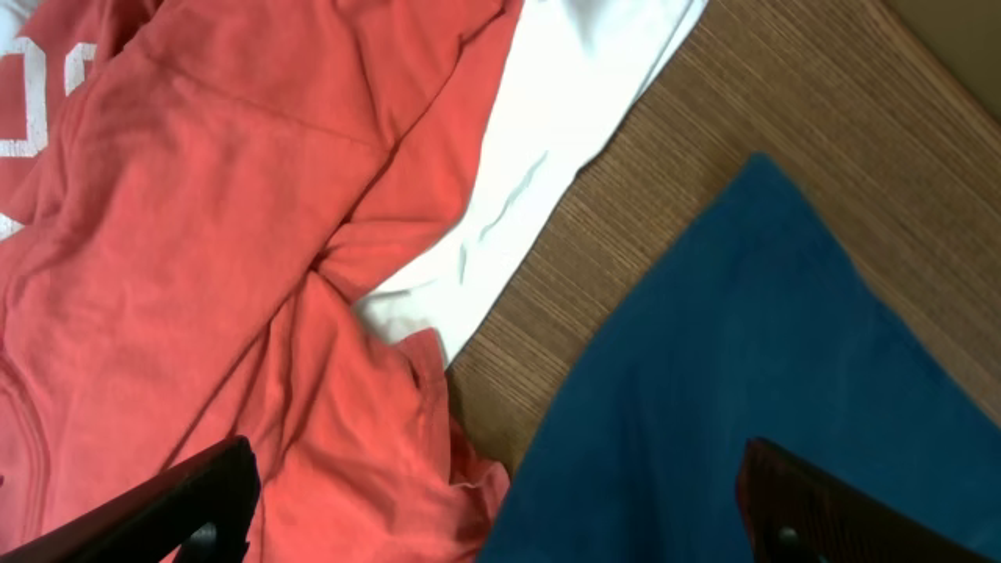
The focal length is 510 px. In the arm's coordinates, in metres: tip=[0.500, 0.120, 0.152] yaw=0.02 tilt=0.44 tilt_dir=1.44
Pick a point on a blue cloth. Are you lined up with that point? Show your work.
Blue cloth: pixel (753, 346)
Spot straight below the gripper: (474, 343)
Error right in the picture ≈ 0.146 m
Error up in the picture ≈ -0.002 m
Picture right, in the arm's axes = (cos(yaw), sin(yaw)) = (cos(0.02), sin(0.02)) = (1.000, 0.020)
Picture up, in the arm's axes = (-sin(yaw), cos(yaw)) = (-0.020, 1.000)
Move = error right × picture right + error up × picture up = 0.146 × (1.000, 0.020) + (-0.002) × (-0.020, 1.000) = (0.146, 0.001) m
Goal = tip + move = (0.500, 0.120) + (0.146, 0.001) = (0.646, 0.121) m
Length of the move = √(0.146² + 0.001²) = 0.146 m
Lined up (within 0.02 m)? 0.146 ≥ 0.02, so no
